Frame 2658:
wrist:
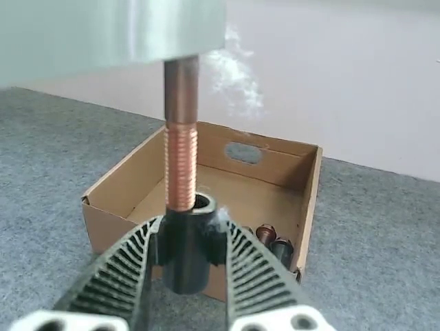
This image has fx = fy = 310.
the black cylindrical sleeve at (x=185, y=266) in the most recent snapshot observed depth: 11 centimetres
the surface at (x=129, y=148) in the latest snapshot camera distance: 47 centimetres
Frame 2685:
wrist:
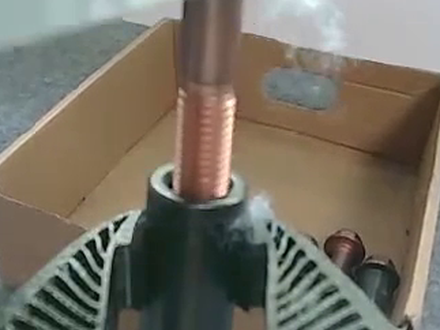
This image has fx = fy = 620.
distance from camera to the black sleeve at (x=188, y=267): 11 centimetres
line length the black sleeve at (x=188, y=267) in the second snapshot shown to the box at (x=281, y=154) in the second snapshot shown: 29 centimetres
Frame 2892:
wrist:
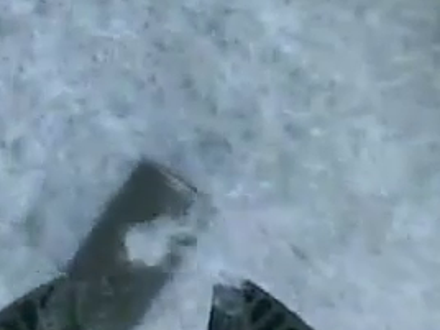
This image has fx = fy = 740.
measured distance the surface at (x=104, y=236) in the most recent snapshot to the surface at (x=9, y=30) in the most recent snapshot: 5 centimetres
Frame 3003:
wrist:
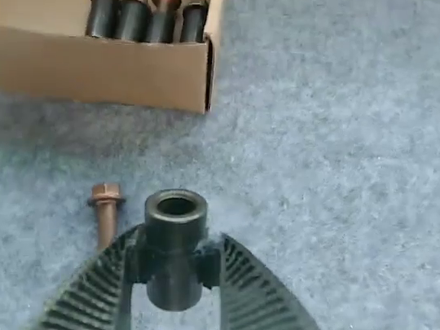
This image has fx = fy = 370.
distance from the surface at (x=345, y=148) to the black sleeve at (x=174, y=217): 15 centimetres
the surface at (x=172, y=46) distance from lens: 17 centimetres
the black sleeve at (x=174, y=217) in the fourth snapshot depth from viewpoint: 11 centimetres
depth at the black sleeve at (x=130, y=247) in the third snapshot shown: 16 centimetres
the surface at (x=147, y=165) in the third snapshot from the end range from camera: 39 centimetres
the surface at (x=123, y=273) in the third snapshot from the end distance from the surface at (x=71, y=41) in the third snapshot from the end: 44 centimetres
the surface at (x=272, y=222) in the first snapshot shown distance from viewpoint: 34 centimetres
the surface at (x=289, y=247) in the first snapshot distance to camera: 29 centimetres
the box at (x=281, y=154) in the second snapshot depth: 40 centimetres
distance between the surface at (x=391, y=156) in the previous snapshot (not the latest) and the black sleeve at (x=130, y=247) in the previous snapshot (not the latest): 6 centimetres
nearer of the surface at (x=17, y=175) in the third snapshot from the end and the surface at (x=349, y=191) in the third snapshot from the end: the surface at (x=17, y=175) in the third snapshot from the end
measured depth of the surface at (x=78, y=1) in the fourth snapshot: 26 centimetres
